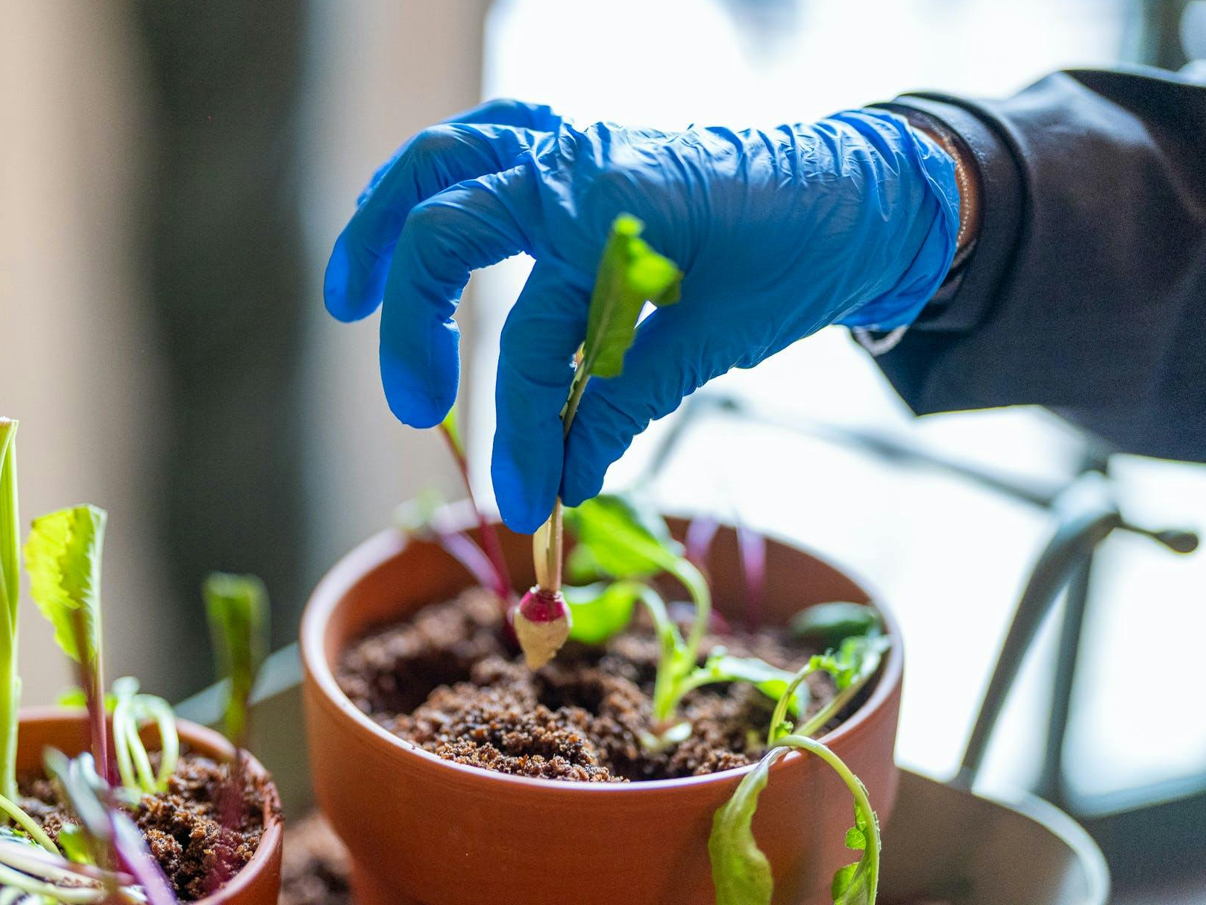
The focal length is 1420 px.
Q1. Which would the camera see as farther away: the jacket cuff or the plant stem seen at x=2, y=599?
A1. The jacket cuff sits farther back.

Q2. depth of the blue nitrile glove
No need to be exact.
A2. Somewhere near 37 centimeters.

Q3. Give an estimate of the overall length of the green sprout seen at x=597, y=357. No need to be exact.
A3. around 10 centimeters

